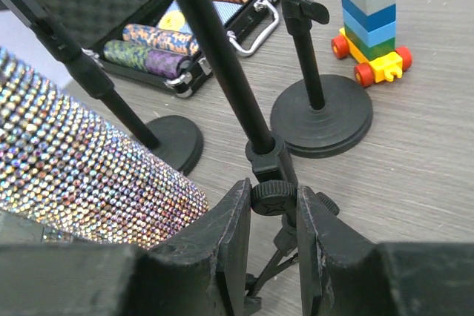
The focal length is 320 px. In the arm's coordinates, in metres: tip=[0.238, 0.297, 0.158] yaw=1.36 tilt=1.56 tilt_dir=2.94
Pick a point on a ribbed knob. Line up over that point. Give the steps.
Ribbed knob: at (271, 197)
Going straight down, the gripper lands at: (272, 192)
Error right in the image ≈ 0.001 m
Error up in the image ≈ -0.006 m
Image right, in the arm's axes = (cos(yaw), sin(yaw)) = (cos(1.36), sin(1.36)) = (0.209, 0.978)
Image up, in the arm's axes = (-sin(yaw), cos(yaw)) = (-0.978, 0.209)
Move = error right * image right + error up * image up = 0.001 * (0.209, 0.978) + (-0.006) * (-0.978, 0.209) = (0.006, 0.000) m
Target = tip + move = (0.238, 0.297) + (0.006, 0.000) = (0.244, 0.297) m
Length of the move = sqrt(0.006^2 + 0.000^2) = 0.006 m
Already lined up (within 0.02 m)? 0.006 < 0.02, so yes
